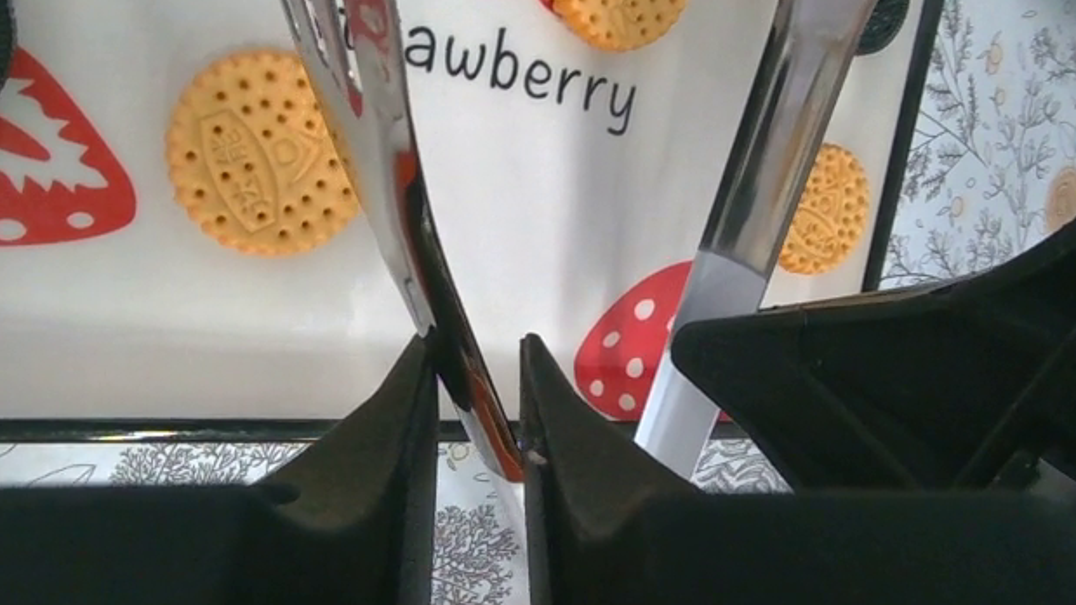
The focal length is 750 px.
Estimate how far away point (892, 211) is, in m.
0.285
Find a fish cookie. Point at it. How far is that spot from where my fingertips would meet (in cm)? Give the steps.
Where the fingertips would meet: pixel (482, 347), depth: about 14.9 cm
Fish cookie: pixel (258, 171), depth: about 17.2 cm
Forward = object depth - fingertip depth = 17.2 - 14.9 = 2.3 cm
Right of the fingertips: about -5.2 cm
Down from the fingertips: about -3.8 cm
Distance = sqrt(forward^2 + right^2 + down^2) = sqrt(2.3^2 + (-5.2)^2 + (-3.8)^2) = 6.8 cm
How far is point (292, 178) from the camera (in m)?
0.176
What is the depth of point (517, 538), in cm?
24.5
